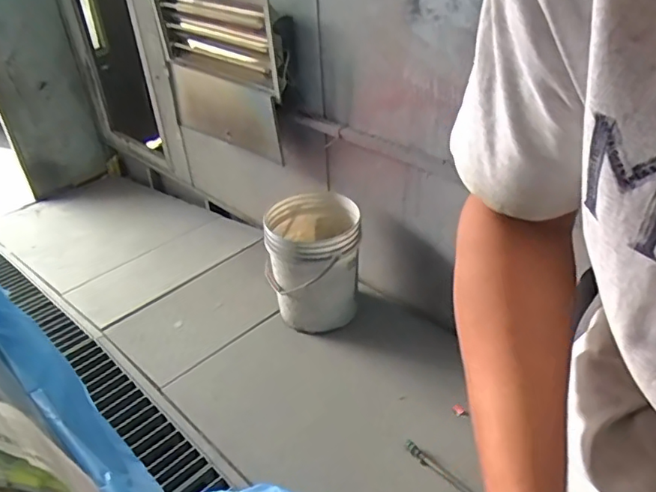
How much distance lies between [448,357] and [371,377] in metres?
0.243

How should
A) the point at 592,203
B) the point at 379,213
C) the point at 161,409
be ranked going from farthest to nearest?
the point at 379,213 → the point at 161,409 → the point at 592,203

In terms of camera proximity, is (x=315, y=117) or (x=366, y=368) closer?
(x=366, y=368)

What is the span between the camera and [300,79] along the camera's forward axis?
179.8cm

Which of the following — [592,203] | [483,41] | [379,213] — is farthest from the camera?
[379,213]

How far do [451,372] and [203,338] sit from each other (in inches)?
30.86

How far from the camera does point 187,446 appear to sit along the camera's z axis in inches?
56.80

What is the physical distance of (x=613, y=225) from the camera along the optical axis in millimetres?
255

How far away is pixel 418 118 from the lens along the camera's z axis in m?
1.520

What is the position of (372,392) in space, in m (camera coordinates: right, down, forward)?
(0.127, 0.416, 1.570)

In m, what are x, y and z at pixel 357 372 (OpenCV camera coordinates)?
(0.086, 0.373, 1.635)

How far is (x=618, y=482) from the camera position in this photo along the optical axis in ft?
1.162

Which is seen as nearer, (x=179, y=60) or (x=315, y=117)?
(x=315, y=117)

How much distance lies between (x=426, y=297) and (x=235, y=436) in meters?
0.715

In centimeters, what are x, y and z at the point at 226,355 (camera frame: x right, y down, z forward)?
(-31.9, 34.3, 172.9)

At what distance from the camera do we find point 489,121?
0.353 meters

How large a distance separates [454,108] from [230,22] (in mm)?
753

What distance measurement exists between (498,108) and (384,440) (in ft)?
4.142

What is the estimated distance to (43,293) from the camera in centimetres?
200.8

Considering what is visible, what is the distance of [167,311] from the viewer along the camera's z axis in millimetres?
1903

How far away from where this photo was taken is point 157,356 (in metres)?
1.706

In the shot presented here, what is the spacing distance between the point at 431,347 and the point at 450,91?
0.751 meters

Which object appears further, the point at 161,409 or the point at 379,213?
the point at 379,213
